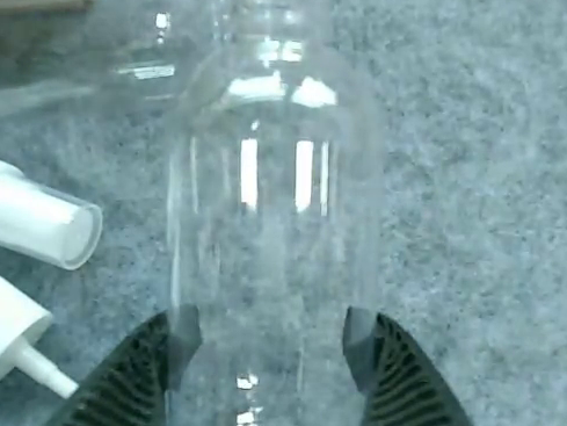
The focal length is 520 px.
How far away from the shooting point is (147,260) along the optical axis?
0.463ft

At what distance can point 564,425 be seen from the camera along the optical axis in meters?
0.137

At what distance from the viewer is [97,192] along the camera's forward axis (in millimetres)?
145

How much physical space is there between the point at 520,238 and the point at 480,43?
63mm

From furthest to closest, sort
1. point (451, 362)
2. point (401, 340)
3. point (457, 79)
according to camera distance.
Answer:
point (457, 79) → point (451, 362) → point (401, 340)

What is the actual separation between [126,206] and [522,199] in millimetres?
113

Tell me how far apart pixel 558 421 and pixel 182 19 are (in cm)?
15.6

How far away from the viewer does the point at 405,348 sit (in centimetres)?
11.7

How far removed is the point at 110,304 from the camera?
0.451ft

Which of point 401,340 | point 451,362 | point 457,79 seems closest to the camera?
point 401,340

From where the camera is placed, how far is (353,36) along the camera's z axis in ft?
0.537

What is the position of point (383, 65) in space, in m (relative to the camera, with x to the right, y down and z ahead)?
(0.031, -0.045, 0.161)

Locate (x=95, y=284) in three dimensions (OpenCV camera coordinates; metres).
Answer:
(-0.050, 0.019, 0.139)

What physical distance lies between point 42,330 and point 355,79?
11.0 cm

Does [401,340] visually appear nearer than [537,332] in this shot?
Yes

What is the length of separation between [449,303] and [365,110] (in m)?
0.059

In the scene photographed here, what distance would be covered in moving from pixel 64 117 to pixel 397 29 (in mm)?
104

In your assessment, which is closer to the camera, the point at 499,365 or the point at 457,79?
the point at 499,365

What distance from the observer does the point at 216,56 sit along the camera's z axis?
15.6 centimetres

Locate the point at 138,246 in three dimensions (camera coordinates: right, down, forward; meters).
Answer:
(-0.039, 0.009, 0.142)

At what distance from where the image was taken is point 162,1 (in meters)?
0.162

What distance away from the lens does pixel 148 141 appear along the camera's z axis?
0.150m

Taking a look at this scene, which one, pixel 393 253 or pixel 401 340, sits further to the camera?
pixel 393 253
